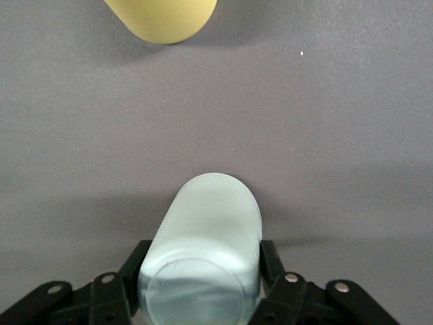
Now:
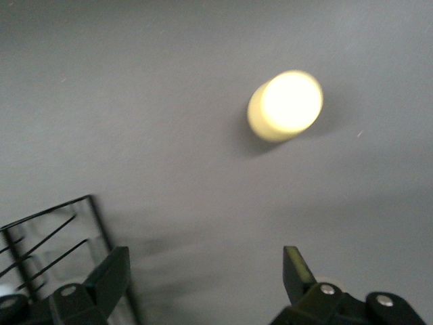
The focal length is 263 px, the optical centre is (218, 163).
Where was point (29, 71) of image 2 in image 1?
out of view
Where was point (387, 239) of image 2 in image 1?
[321, 248]
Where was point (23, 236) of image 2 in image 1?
out of view
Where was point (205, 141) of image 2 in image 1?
[38, 20]
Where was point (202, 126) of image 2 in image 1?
out of view
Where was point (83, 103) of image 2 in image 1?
out of view
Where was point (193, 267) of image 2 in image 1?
[5, 232]
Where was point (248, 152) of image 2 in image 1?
[109, 53]
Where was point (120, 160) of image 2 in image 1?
out of view
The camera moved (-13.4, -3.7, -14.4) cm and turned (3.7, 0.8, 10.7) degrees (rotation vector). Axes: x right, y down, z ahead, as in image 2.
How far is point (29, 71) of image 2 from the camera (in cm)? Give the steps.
Same point in image 1: out of view, so can't triangulate
Depth ≈ 33.9 cm
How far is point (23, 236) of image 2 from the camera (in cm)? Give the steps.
Same point in image 1: out of view, so can't triangulate
Depth ≈ 36.2 cm
